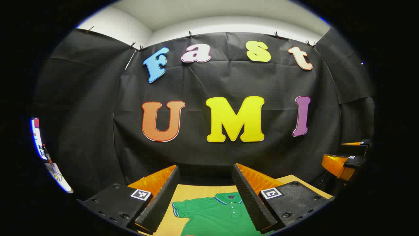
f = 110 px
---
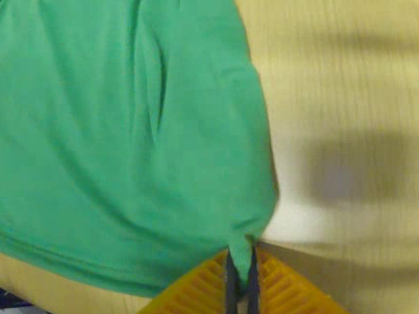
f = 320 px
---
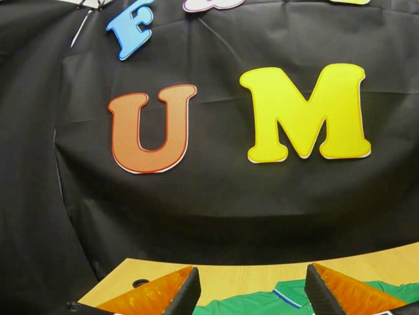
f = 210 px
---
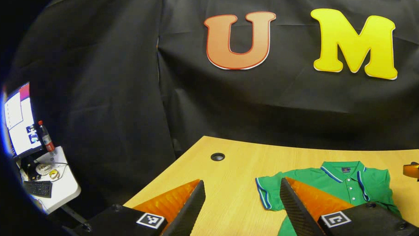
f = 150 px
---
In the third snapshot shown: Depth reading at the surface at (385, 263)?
32.2 cm
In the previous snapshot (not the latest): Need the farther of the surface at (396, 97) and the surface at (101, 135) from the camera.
the surface at (101, 135)
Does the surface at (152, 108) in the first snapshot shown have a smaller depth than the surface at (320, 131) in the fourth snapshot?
no
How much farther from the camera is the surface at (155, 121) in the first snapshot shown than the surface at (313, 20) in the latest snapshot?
26.0 cm
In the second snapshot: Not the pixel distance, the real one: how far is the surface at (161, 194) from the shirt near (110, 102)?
7.1 cm
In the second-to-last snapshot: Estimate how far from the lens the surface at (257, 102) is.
49.0 cm
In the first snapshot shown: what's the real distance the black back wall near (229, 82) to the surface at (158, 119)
48.7 cm
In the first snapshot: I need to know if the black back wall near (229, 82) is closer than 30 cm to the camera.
no
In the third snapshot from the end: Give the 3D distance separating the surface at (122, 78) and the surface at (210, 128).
6.8 cm
